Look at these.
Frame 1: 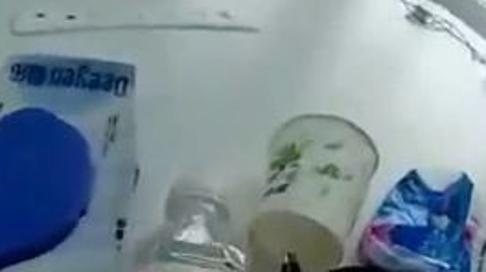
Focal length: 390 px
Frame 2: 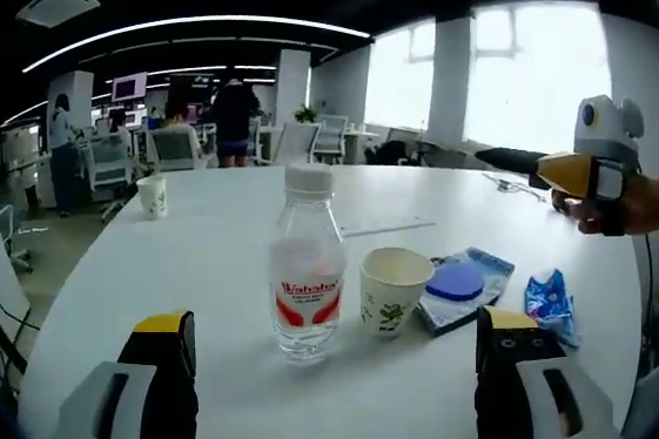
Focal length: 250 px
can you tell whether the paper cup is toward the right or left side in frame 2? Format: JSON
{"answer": "left"}
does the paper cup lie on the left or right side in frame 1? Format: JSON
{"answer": "right"}
